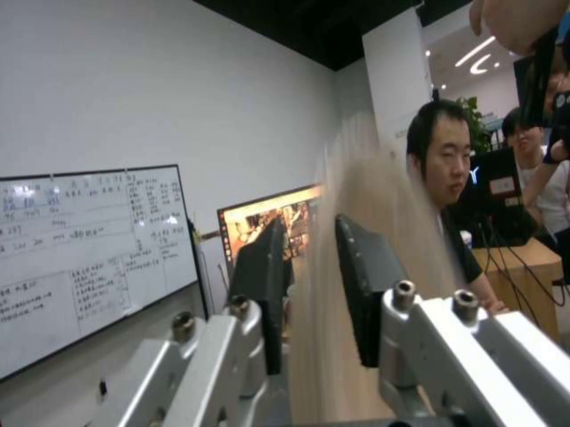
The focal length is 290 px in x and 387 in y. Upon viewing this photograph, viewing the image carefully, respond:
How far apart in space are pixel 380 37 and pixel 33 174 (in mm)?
5073

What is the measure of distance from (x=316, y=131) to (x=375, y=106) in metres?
1.118

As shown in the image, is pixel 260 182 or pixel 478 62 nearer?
pixel 260 182

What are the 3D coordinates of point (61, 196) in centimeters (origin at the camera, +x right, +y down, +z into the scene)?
(-148.0, -10.2, 189.3)

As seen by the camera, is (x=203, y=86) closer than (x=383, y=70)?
Yes

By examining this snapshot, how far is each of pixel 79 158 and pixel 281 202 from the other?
173.0 cm

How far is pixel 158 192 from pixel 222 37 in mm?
1848

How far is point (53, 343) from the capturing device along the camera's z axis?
1.768 meters

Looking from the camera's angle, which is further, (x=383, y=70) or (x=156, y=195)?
(x=383, y=70)

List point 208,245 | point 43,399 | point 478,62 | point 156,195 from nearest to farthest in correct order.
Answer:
point 43,399
point 156,195
point 208,245
point 478,62

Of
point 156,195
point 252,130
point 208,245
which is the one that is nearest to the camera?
point 156,195

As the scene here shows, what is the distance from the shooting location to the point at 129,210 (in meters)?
2.248

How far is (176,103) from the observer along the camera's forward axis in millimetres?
2862

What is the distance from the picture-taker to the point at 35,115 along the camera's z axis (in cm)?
194.6

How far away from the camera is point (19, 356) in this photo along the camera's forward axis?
1.644 meters

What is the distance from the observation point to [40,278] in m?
1.757

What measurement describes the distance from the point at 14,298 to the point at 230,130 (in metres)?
2.278

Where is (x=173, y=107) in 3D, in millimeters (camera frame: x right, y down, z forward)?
(-1091, -804, 2828)

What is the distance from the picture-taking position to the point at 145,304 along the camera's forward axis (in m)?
2.294

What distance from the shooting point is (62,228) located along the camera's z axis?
6.153 ft

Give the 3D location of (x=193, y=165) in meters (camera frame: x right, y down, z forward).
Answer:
(-0.921, -0.386, 2.927)

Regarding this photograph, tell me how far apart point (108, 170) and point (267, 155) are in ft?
6.859

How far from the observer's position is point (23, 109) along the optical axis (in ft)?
6.244
